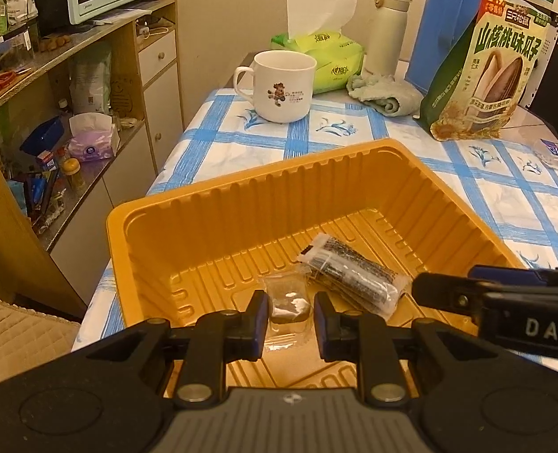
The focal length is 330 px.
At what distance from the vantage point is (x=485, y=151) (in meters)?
0.449

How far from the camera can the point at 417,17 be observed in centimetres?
88.6

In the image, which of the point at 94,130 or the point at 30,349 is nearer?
the point at 30,349

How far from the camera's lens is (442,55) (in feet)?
1.476

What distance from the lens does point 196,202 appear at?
0.804 ft

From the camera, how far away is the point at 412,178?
29.0cm

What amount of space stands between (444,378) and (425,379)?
15 mm

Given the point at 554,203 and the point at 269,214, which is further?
the point at 554,203

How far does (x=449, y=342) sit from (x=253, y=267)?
210 millimetres

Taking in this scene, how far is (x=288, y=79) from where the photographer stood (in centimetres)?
38.0

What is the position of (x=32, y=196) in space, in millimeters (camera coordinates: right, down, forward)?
(-560, -64, 595)

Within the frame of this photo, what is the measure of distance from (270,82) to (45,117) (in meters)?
0.932

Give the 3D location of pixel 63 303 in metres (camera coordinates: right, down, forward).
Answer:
(-0.620, 0.224, 0.783)

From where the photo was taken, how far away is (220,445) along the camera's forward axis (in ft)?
0.153

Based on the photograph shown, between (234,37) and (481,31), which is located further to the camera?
(234,37)

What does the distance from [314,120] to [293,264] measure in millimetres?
253

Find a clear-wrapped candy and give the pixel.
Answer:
(286, 307)

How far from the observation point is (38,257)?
61.5cm
